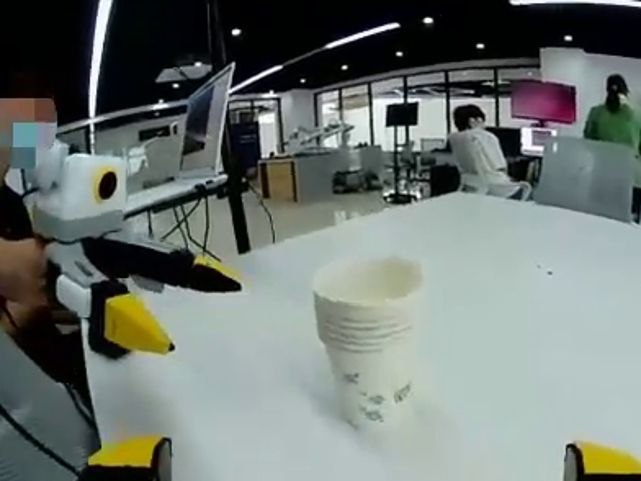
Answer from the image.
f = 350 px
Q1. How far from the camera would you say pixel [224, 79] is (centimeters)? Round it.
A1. 67 centimeters

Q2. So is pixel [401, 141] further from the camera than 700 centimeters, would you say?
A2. nope

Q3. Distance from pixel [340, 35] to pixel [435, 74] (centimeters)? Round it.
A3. 175 centimeters

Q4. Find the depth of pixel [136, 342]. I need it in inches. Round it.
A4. 7 inches

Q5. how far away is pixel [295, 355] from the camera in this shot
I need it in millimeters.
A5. 335 millimeters

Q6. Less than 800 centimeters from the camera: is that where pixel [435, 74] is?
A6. yep

